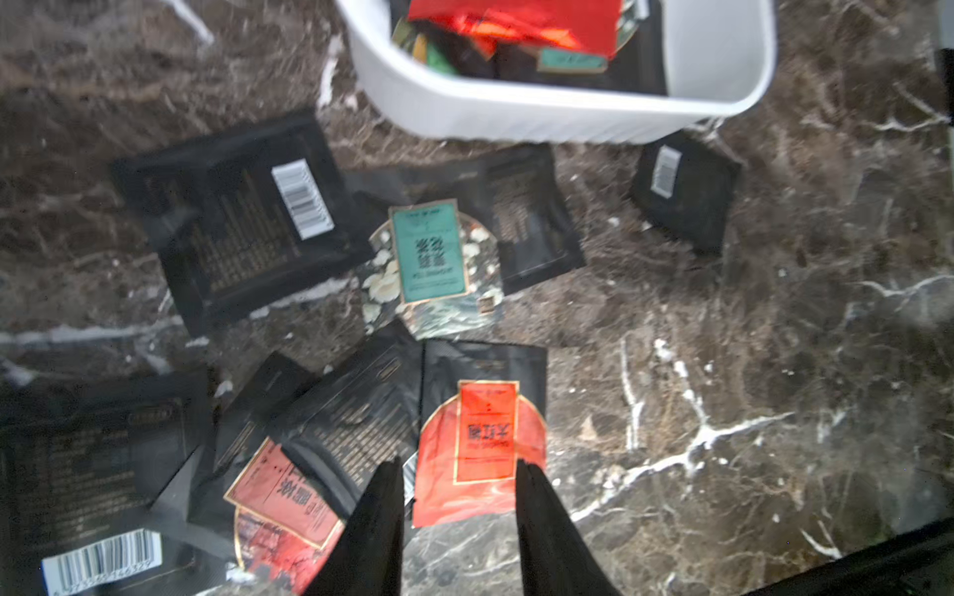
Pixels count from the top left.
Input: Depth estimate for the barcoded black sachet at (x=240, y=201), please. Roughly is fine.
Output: about 0.16 m
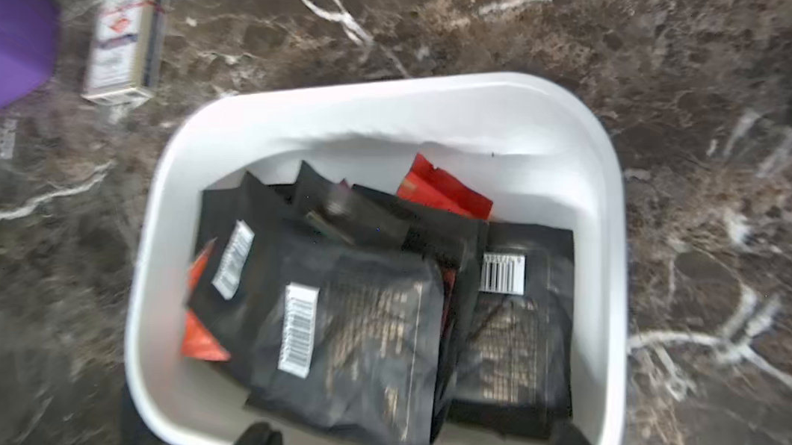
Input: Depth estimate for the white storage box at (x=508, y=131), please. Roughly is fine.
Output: about 0.25 m
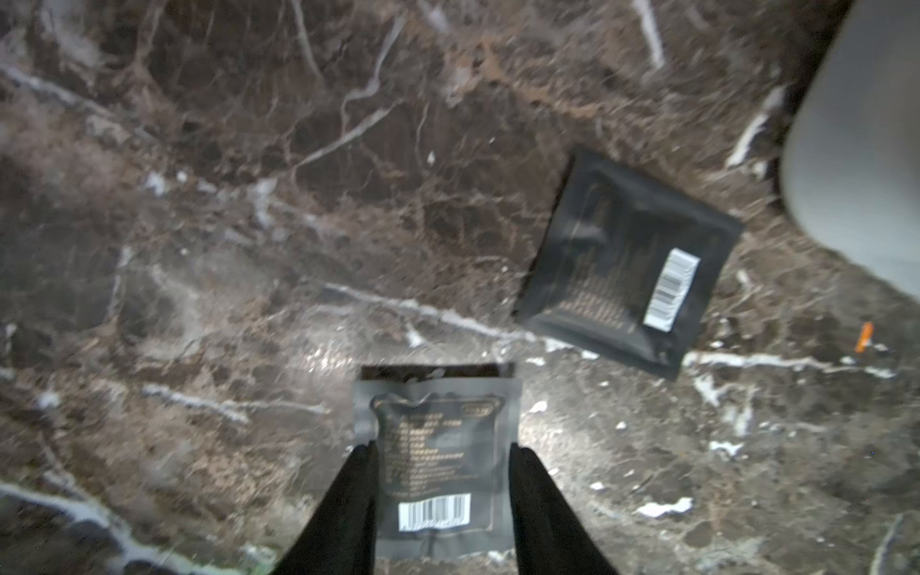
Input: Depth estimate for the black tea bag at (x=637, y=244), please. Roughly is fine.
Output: about 0.15 m
